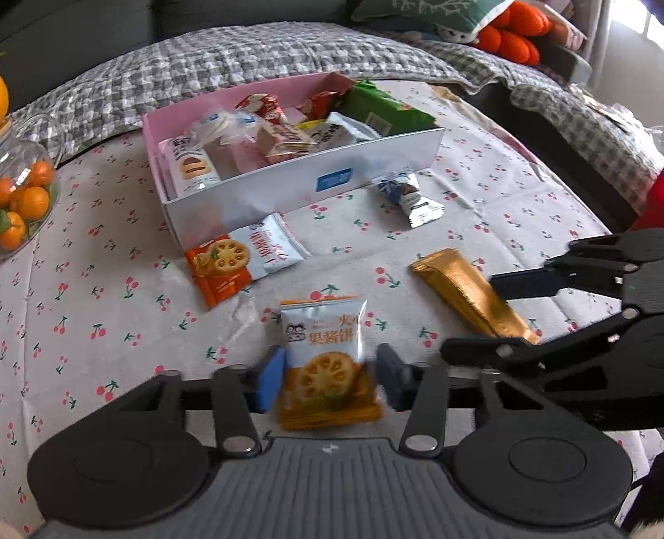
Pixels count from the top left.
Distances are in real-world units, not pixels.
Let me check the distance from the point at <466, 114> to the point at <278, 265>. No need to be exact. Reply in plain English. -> Looks like 42 cm.
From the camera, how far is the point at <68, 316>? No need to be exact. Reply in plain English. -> 17 cm or so.
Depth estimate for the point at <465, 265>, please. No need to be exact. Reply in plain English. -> It's 19 cm away.
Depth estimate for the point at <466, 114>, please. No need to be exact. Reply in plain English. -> The camera is 41 cm from the point at <466, 114>.
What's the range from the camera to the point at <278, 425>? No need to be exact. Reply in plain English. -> The depth is 14 cm.
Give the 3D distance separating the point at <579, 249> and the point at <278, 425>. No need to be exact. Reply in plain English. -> Close to 20 cm.
